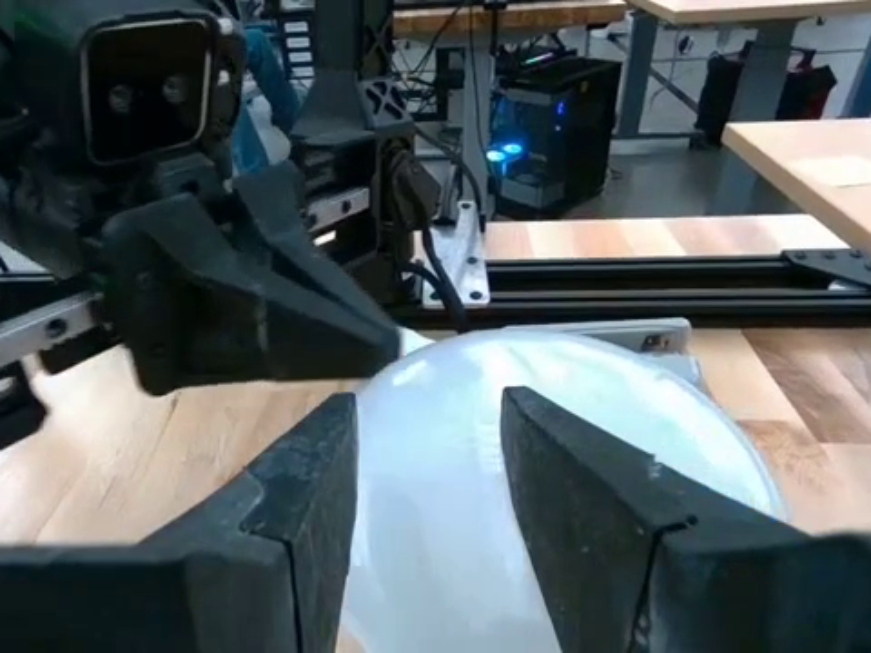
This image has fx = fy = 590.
Are my fingertips within 4 cm of the dome seen at (436, 463)? -> Yes
